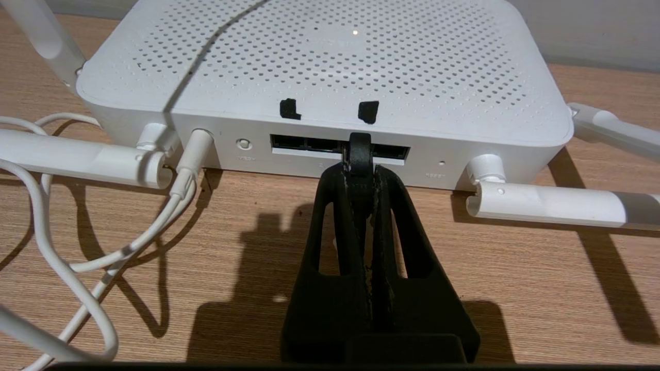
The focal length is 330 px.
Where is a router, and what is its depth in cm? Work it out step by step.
Location: (282, 73)
Endpoints: (79, 94), (560, 94)
Size in the image = 560 - 79 = 481 px
True size: about 21.7 cm
Distance = focal length * true size / size in the image = 330 * 21.7 / 481 = 14.9 cm
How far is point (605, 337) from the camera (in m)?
0.138
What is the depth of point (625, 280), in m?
0.152
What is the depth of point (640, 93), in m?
0.240
